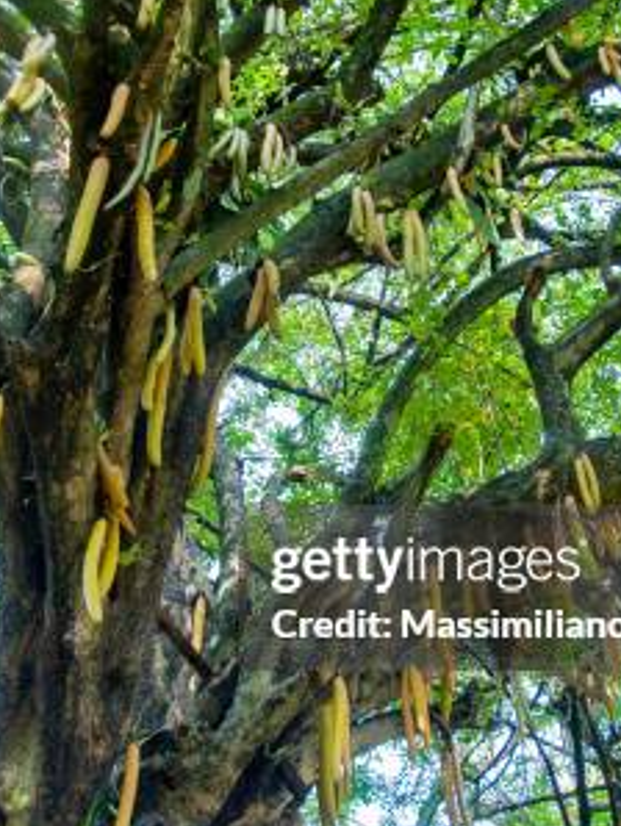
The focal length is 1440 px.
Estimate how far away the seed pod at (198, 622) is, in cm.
323.4
